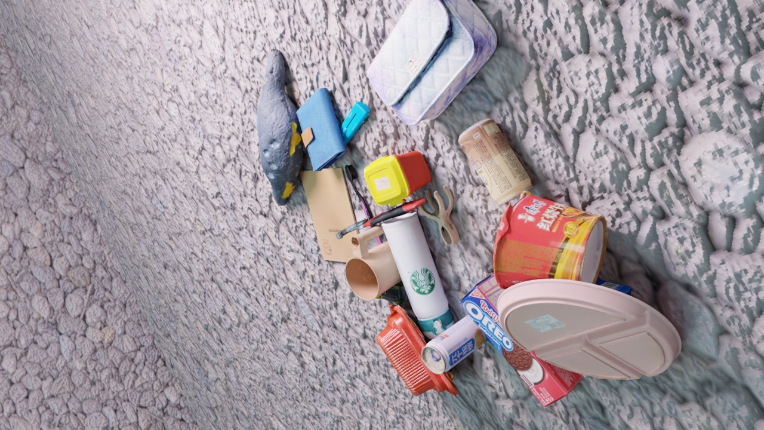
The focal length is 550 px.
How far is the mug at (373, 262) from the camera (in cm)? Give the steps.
Opposite edges: (358, 233), (379, 296)
Actual span ≈ 12.2 cm
Span in pixels = √((379 - 358)² + (296 - 233)²) = 66 px
Distance = focal length · actual span / span in pixels = 550 · 12.2 / 66 = 101.7 cm
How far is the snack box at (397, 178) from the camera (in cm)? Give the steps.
Opposite edges: (368, 189), (427, 165)
Actual span ≈ 10.6 cm
Span in pixels = √((427 - 368)² + (189 - 165)²) = 64 px
Distance = focal length · actual span / span in pixels = 550 · 10.6 / 64 = 91.1 cm
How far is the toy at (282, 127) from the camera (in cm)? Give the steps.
Opposite edges: (270, 52), (286, 203)
Actual span ≈ 31.8 cm
Span in pixels = √((286 - 270)² + (203 - 52)²) = 152 px
Distance = focal length · actual span / span in pixels = 550 · 31.8 / 152 = 115.1 cm
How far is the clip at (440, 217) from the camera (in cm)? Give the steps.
Opposite edges: (444, 185), (452, 244)
Actual span ≈ 9.6 cm
Span in pixels = √((452 - 444)² + (244 - 185)²) = 60 px
Distance = focal length · actual span / span in pixels = 550 · 9.6 / 60 = 88.0 cm
